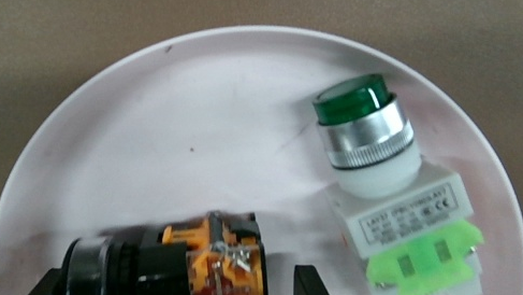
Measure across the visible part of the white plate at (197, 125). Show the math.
True span ≈ 17.1 cm
Edges: (0, 200), (516, 200)
Apparent span = 516 - 0 = 516 px
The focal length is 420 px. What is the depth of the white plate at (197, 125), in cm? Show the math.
Depth = focal length · true span / apparent span = 420 · 17.1 / 516 = 13.9 cm
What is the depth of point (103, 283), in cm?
13.5
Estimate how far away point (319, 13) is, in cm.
14.5
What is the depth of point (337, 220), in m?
0.139
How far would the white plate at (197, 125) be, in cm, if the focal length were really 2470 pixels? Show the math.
Depth = focal length · true span / apparent span = 2470 · 17.1 / 516 = 81.9 cm
